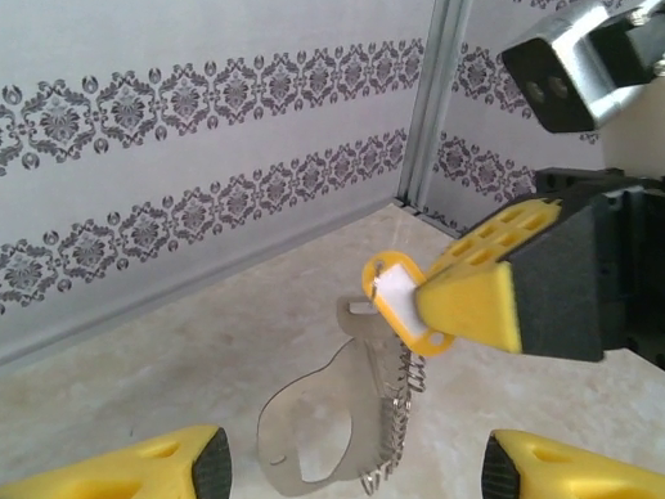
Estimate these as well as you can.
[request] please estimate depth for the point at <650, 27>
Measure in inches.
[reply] 6 in.
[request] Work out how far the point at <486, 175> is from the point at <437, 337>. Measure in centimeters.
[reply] 62 cm.
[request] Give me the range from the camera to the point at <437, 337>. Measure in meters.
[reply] 0.20 m.
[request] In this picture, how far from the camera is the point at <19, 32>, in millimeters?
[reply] 389 mm.
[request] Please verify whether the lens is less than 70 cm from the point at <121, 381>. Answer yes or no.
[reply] Yes.
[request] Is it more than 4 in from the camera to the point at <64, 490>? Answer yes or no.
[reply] No.
